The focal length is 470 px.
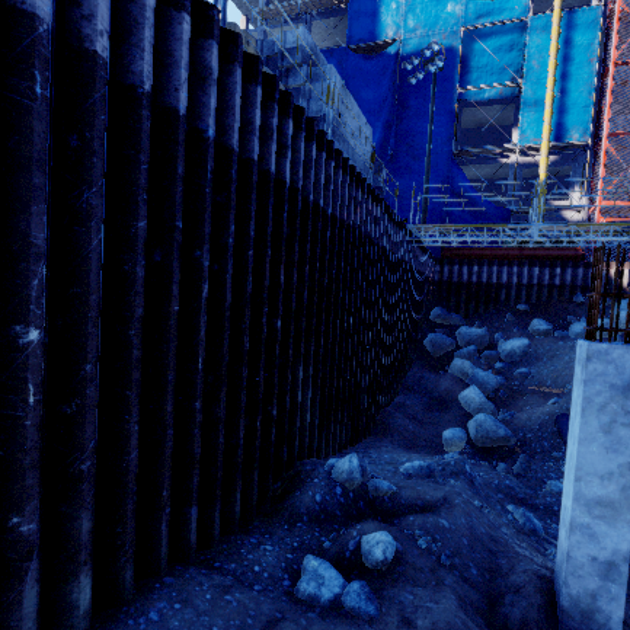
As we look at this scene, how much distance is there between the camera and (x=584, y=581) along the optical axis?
5.44 meters

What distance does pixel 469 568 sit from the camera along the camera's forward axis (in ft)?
20.5

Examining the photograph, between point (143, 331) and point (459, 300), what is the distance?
80.7 feet

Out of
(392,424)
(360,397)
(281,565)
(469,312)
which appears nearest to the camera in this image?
(281,565)

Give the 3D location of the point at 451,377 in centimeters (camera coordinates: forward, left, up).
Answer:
(1901, -546, -255)

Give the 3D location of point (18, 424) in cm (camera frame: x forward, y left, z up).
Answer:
(293, 196, -72)

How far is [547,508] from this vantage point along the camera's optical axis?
10.8m

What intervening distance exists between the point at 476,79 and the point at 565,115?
626cm

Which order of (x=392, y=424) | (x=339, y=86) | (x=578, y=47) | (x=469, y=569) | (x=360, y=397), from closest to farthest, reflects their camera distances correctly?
(x=469, y=569)
(x=339, y=86)
(x=360, y=397)
(x=392, y=424)
(x=578, y=47)

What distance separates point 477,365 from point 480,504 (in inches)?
535

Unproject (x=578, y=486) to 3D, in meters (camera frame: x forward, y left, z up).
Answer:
(5.47, -3.02, -1.99)

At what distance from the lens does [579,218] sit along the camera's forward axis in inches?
1250

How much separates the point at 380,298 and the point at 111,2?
411 inches

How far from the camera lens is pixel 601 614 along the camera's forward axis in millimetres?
5386

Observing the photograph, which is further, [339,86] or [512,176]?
[512,176]

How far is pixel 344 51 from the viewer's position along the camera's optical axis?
1385 inches

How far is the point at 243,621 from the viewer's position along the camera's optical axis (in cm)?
422

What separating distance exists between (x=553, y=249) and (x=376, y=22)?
21.3 m

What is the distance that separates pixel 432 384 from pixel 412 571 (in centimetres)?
1370

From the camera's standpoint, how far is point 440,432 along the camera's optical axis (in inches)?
593

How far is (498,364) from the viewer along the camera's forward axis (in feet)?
68.4

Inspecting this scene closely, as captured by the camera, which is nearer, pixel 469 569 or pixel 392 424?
pixel 469 569

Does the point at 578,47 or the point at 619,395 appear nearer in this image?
the point at 619,395
